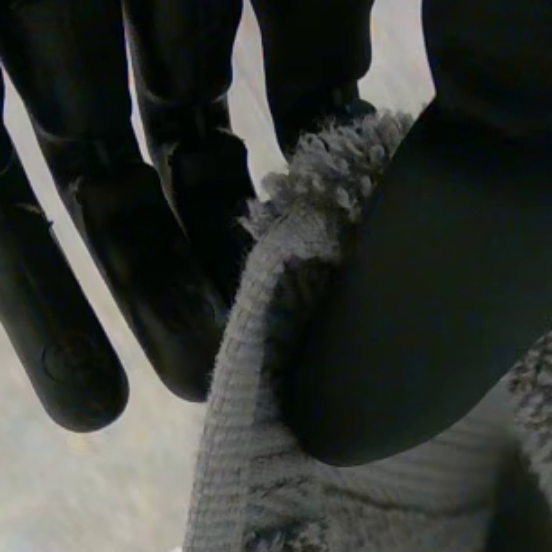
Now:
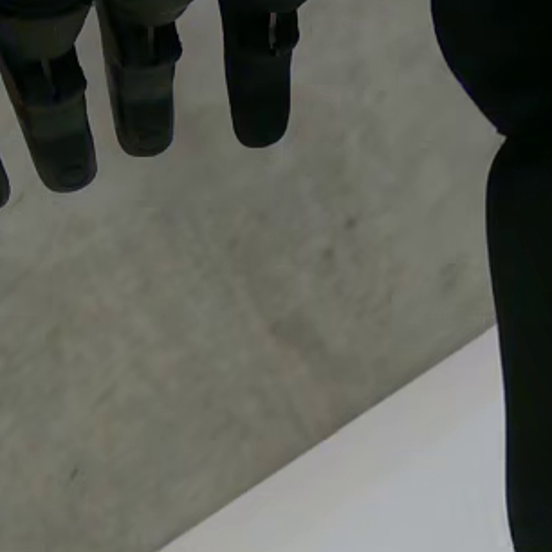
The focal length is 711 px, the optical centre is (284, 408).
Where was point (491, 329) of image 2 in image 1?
out of view
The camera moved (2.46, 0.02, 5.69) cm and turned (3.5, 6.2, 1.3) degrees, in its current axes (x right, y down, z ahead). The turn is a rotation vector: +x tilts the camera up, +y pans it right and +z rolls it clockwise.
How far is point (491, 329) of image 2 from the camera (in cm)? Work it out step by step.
In image 1: out of view, so can't triangulate
Depth ≈ 74.9 cm
